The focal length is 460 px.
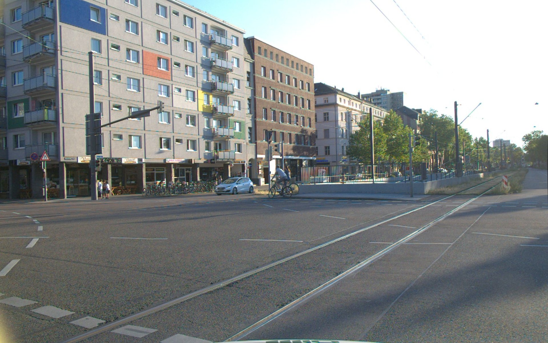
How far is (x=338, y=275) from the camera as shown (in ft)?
22.4

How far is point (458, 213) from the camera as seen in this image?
1515 centimetres

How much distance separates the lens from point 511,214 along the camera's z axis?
14.6 m

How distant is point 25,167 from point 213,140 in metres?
21.3

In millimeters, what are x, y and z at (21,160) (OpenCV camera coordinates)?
(-23826, -699, 42701)

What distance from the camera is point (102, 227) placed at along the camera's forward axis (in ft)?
43.1

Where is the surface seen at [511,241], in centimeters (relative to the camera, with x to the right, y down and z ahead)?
(469, 140, 930)

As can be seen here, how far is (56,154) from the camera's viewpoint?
1567 inches

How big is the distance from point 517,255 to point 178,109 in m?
48.4

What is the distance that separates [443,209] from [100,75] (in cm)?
3681

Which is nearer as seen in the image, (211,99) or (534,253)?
(534,253)

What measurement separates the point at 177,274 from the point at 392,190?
22.6 meters

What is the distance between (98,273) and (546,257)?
7.23 meters

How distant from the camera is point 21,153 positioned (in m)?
42.7

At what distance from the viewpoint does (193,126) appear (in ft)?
182

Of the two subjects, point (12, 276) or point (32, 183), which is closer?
point (12, 276)

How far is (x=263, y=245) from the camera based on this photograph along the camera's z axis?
380 inches

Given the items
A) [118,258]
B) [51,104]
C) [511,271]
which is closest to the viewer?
[511,271]

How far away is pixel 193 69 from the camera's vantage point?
2197 inches

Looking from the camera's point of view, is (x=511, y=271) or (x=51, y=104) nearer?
(x=511, y=271)

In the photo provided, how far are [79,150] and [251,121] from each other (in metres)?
29.3

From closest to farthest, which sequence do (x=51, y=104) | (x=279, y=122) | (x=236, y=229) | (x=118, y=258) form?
(x=118, y=258)
(x=236, y=229)
(x=51, y=104)
(x=279, y=122)

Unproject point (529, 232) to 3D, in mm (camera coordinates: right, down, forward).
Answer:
(5722, 1387, 10485)
